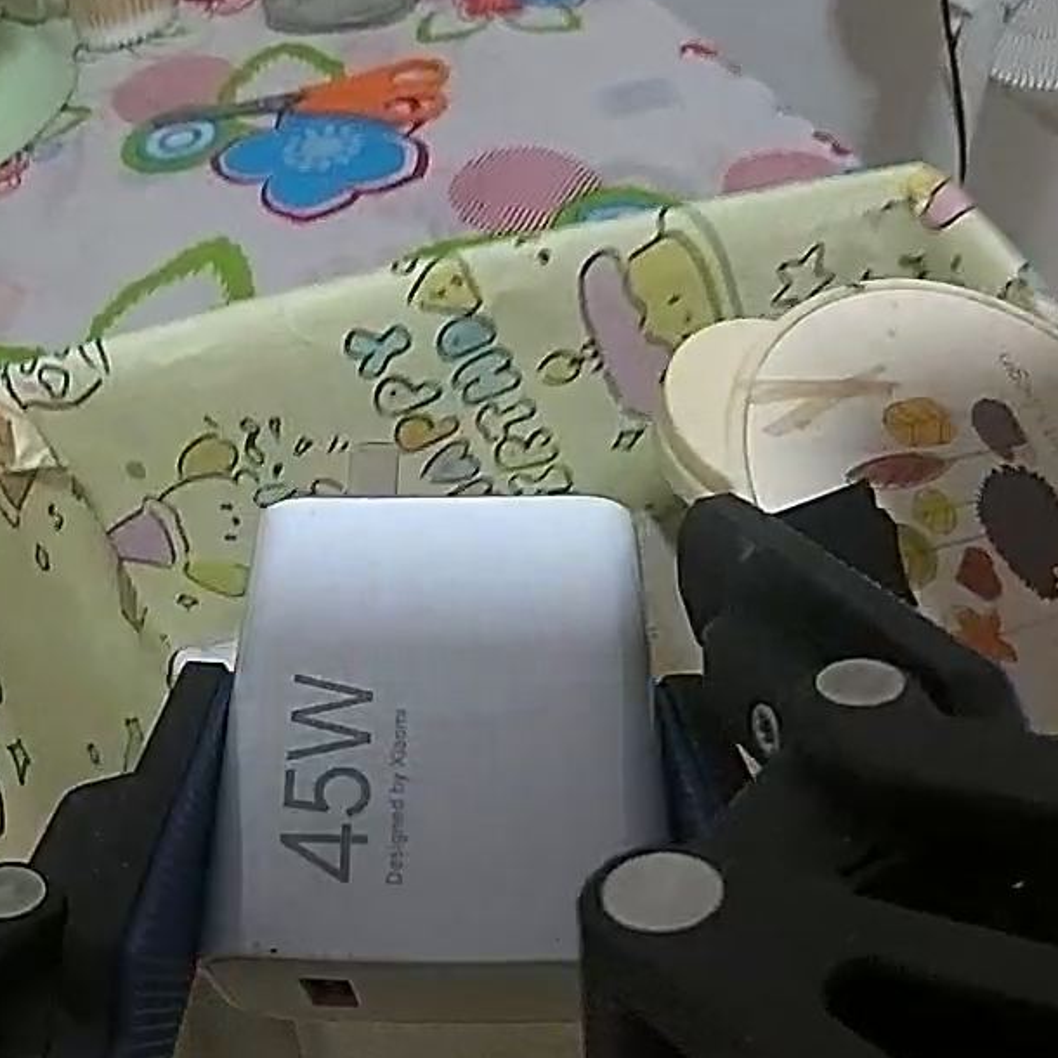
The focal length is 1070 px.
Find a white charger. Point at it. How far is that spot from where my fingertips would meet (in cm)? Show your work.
Where the fingertips would meet: at (432, 694), depth ≈ 13.1 cm
White charger: at (437, 765), depth ≈ 9.9 cm
Ahead = object depth − fingertip depth = 9.9 − 13.1 = -3.2 cm
Right of the fingertips ≈ 0.1 cm
Down from the fingertips ≈ -0.1 cm
Straight-line distance = √(ahead² + right² + down²) = √((-3.2)² + 0.1² + (-0.1)²) = 3.2 cm
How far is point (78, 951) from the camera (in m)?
0.071
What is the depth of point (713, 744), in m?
0.096
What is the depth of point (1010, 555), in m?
0.117
